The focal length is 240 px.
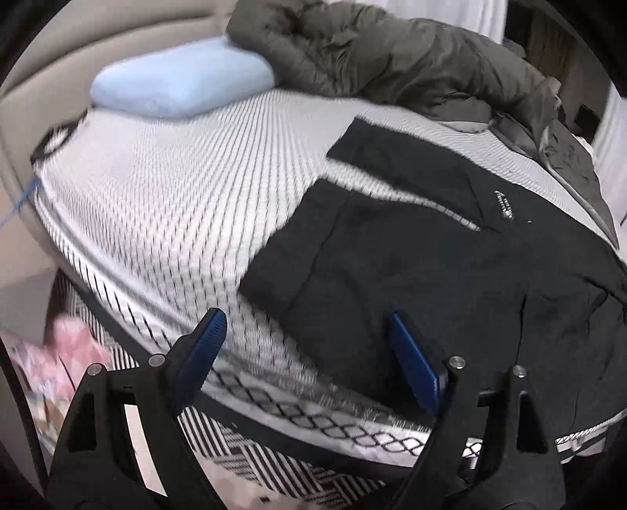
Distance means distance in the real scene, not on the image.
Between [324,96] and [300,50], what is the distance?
0.501 ft

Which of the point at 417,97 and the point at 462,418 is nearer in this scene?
the point at 462,418

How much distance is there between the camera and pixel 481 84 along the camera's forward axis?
0.47 metres

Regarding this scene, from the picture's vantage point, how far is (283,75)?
0.50m

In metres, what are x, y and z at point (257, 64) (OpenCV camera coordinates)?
(-0.124, -0.456, 0.457)

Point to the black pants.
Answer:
(450, 267)

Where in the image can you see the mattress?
(164, 204)

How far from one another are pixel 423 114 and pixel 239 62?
0.51 meters

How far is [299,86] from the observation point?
516 millimetres

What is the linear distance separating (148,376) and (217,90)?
532mm

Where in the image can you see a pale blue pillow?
(180, 84)

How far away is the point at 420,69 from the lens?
0.44 metres

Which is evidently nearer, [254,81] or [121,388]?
[121,388]

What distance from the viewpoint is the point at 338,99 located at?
0.54 meters

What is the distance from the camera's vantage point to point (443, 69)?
0.45 m

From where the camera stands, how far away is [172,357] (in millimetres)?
75

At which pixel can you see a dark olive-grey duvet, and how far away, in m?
(392, 54), 0.422 m

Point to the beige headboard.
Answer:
(78, 51)

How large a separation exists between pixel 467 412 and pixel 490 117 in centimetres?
87.1

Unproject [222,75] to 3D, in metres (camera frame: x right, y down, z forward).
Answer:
(-0.185, -0.381, 0.404)

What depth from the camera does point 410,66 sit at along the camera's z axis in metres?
0.43
